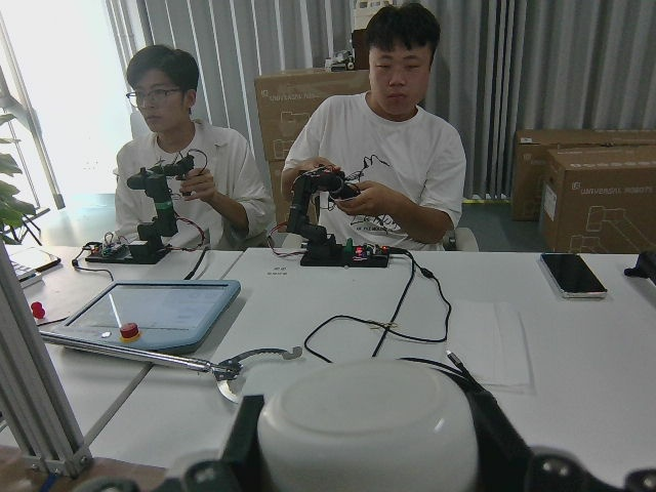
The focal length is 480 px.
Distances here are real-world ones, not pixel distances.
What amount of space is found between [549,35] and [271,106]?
5.562 feet

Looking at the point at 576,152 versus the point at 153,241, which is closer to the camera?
the point at 153,241

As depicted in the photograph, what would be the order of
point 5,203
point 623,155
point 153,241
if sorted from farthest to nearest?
point 5,203
point 623,155
point 153,241

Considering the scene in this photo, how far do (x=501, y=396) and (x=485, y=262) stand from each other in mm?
398

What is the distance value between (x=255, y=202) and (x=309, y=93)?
4.657 feet

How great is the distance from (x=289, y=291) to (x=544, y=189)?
217.6cm

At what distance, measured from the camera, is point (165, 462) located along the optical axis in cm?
61.8

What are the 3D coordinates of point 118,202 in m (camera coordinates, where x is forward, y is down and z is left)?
(1.548, -0.142, 0.687)

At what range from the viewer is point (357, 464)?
0.107 m

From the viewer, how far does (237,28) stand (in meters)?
3.070

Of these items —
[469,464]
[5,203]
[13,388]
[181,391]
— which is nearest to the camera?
[469,464]

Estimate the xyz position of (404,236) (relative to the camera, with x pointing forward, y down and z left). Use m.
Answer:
(1.397, -0.029, -0.217)

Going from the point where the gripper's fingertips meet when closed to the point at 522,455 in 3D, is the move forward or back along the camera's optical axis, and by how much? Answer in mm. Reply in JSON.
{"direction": "back", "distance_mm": 46}

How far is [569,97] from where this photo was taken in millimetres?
2932

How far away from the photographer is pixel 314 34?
2989mm

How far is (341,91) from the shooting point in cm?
269.2

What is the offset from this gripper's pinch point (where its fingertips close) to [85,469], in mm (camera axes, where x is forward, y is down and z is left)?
(355, 186, 277)

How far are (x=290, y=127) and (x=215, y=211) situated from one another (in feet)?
4.804

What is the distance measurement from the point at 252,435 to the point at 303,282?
2.907 feet

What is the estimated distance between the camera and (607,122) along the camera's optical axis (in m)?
2.955

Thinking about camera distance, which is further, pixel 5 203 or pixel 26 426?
pixel 5 203

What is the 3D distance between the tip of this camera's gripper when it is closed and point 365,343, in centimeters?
66.0

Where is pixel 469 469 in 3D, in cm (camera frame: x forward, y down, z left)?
(11.6, 5.5, -3.4)

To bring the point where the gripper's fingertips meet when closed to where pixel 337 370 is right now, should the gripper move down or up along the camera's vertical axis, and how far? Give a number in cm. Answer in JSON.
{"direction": "up", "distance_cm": 2.0}

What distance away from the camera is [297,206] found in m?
1.097

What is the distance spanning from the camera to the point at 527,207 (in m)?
2.917

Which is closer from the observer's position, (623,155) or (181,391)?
(181,391)
